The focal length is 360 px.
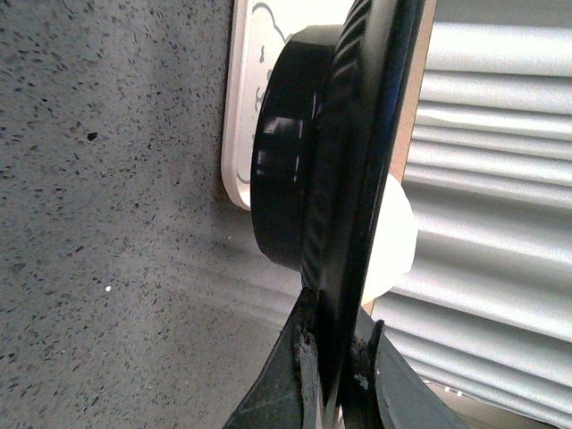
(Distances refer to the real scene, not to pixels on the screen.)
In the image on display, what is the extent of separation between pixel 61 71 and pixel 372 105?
104mm

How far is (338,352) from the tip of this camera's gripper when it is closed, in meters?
0.027

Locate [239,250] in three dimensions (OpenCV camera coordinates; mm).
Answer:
(-35, 24, 265)

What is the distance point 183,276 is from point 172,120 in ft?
0.285

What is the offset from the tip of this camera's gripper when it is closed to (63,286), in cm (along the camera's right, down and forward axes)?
(-8.9, 0.2, 2.8)

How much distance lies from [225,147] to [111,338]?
0.111 metres

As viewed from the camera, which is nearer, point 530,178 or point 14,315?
point 14,315

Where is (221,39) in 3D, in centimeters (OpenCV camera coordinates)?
(-3.4, -9.4, 18.6)

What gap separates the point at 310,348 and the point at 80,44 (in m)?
0.119

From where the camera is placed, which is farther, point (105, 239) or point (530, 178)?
point (530, 178)

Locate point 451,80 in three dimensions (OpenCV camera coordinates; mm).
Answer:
(205, -171, 438)

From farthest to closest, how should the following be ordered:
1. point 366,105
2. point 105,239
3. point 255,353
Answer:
point 255,353 > point 105,239 > point 366,105

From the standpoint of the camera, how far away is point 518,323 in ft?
1.624

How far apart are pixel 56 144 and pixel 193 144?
0.245 ft

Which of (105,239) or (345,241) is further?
(105,239)

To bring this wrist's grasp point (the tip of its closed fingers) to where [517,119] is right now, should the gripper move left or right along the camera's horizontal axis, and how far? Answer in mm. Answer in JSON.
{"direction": "right", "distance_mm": 266}

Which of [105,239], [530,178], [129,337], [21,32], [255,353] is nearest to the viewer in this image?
[21,32]

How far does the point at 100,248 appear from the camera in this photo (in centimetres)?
14.1

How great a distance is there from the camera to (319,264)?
0.082m

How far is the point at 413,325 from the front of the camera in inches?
22.35

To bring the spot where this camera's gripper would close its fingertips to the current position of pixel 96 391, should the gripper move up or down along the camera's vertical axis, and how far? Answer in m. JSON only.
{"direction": "down", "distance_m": 0.053}

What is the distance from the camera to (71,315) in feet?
0.442

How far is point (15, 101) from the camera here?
0.101m

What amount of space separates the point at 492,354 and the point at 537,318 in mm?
85

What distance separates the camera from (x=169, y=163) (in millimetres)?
170

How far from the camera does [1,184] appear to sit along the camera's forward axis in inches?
4.03

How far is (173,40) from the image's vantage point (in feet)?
0.509
